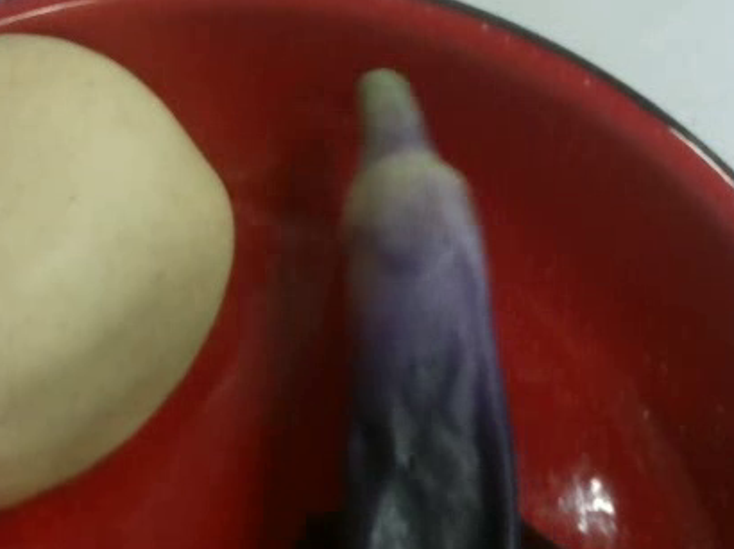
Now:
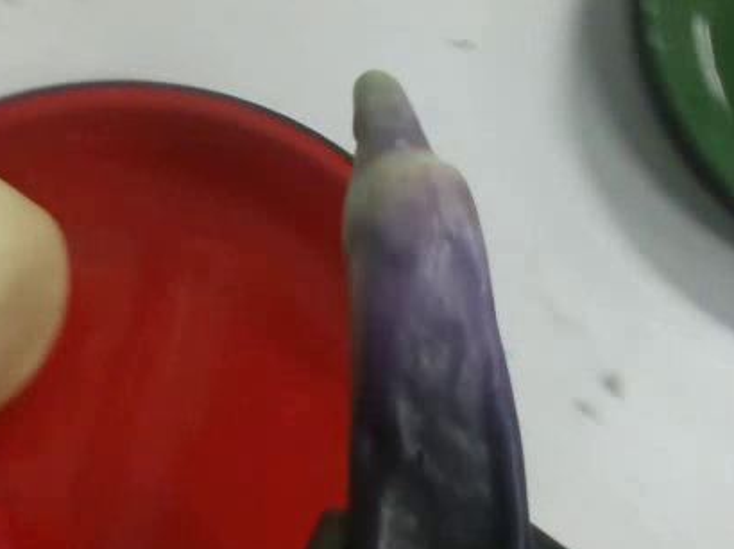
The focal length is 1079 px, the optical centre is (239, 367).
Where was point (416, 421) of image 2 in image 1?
moved
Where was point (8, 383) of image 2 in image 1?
[80, 459]
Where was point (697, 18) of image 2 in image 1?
out of view
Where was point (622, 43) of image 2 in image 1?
out of view
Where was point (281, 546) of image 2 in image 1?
out of view
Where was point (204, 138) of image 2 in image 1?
[530, 119]
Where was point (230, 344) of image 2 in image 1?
hidden
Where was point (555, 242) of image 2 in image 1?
out of view
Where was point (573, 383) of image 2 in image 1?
out of view
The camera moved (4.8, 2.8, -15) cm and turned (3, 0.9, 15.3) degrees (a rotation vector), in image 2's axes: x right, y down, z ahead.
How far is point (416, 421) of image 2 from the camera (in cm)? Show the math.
In image 1: it moved, so can't triangulate
Depth ≈ 15.7 cm
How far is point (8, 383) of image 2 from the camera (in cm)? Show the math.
In image 1: (80, 459)
Lens distortion: small
Without the rotation = (80, 459) rotated by (-3, -0.9, -15.3) degrees = (99, 557)
Disparity in y = 557 − 383 = 174 px
Pixels from centre = 557 − 367 = 190 px
Depth = (focal length × move down − pixels from centre × move ahead) / disparity = (1079 × 2.8 − 190 × (-15)) / 174 = (3021.2 − (-2850)) / 174 = 5871.2 / 174 = 33.7 cm
